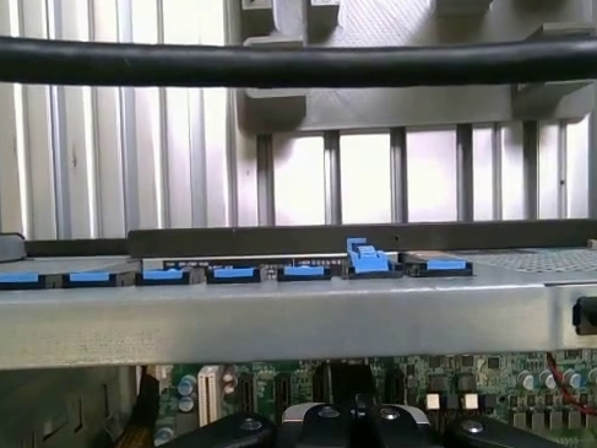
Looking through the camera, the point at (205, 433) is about 10.2 cm away.
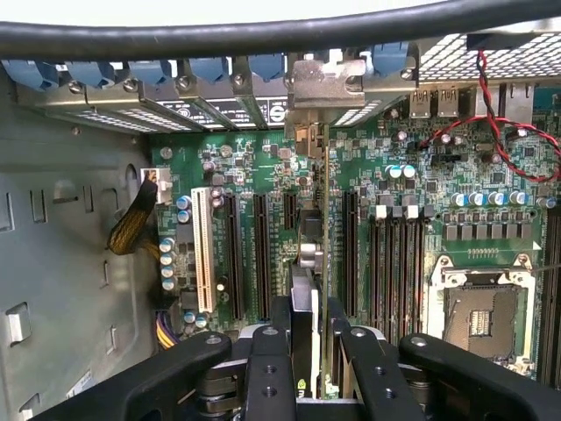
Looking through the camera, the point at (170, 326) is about 22.6 cm away.
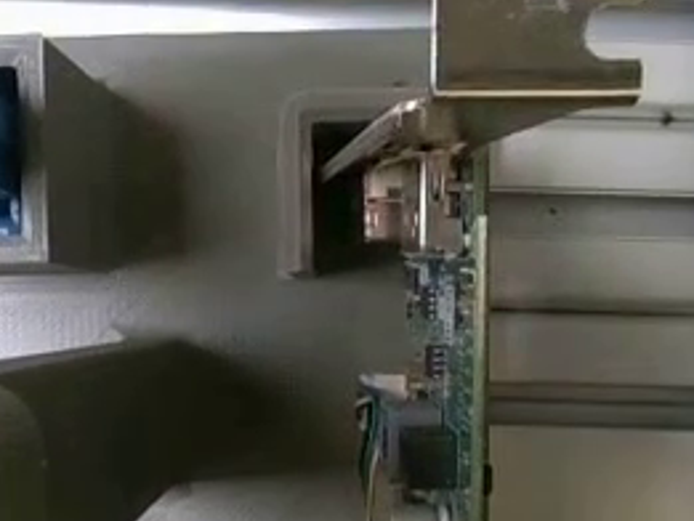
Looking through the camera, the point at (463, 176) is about 13.5 cm away.
